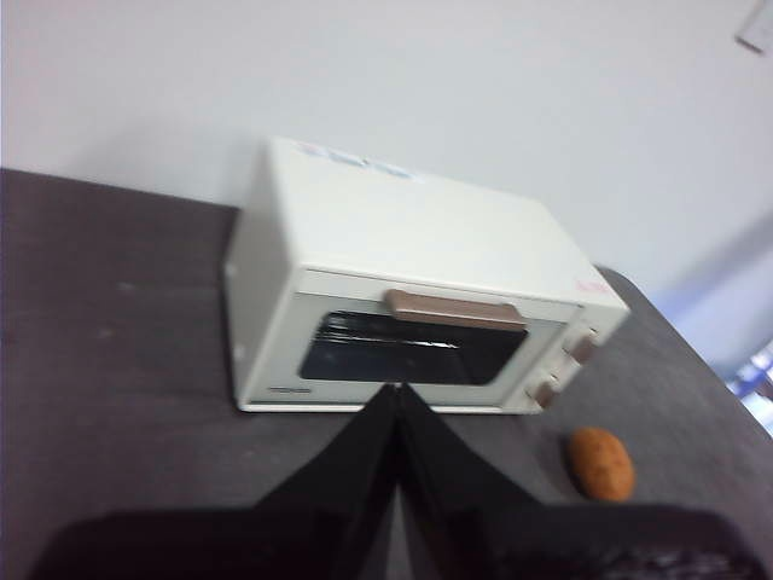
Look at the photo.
(1) Distance between end-effector fingertips and the oven (cm)? Answer in a sentence.
Solution: The oven is 30.8 cm away.
